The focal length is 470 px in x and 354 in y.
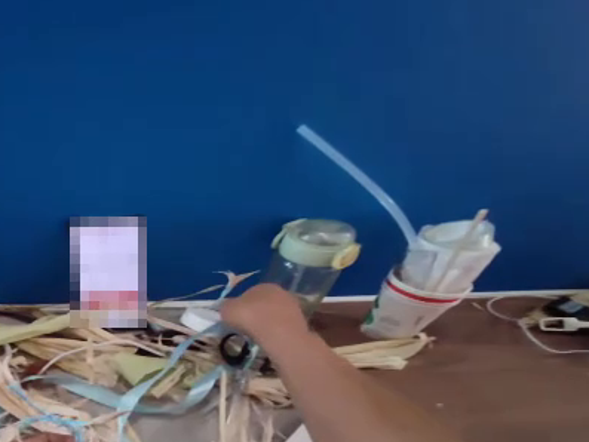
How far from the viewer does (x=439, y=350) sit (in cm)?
60.4

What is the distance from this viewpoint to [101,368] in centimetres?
42.5

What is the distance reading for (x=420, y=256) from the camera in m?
0.550

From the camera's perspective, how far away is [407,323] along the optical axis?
1.928 ft

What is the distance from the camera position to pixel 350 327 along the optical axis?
635mm
